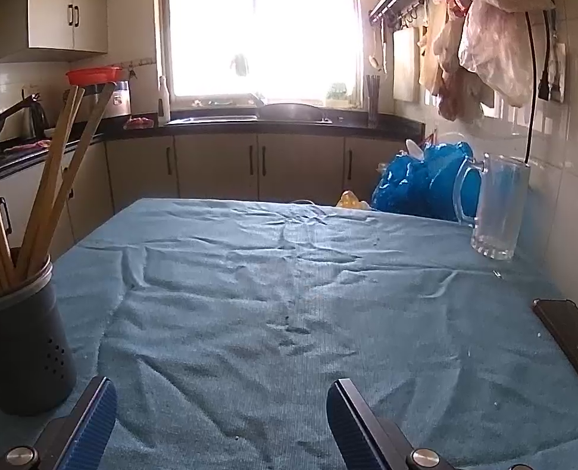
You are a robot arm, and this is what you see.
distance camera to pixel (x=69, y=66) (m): 1.826
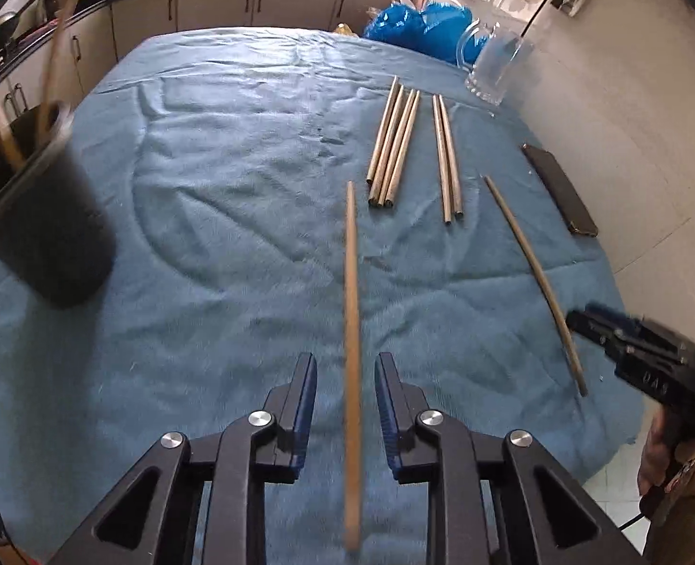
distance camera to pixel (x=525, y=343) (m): 0.194
